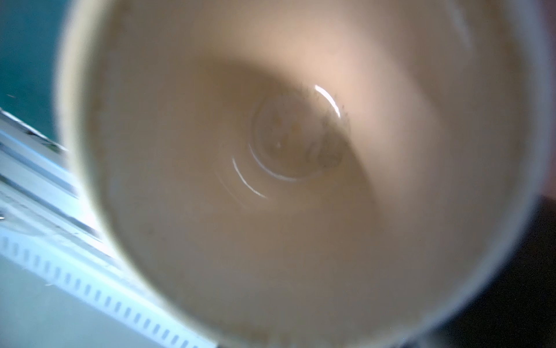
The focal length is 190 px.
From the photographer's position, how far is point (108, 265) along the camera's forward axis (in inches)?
7.09

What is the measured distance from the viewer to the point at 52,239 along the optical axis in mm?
177

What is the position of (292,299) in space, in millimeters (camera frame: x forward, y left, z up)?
(69, -4, -46)

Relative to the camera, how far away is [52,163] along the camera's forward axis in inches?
6.12

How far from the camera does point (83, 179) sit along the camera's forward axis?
39mm

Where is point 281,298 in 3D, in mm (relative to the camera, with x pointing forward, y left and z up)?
(69, -1, -46)

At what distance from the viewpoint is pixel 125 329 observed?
205 millimetres

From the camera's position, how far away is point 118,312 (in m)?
0.198

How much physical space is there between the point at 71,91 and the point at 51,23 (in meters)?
0.156

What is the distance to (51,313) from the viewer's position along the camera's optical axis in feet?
0.687

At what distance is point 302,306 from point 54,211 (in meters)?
0.229

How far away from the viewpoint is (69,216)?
16.9cm

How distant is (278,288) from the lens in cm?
7.3

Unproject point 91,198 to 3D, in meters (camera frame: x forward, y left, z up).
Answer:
(0.040, 0.038, -0.007)
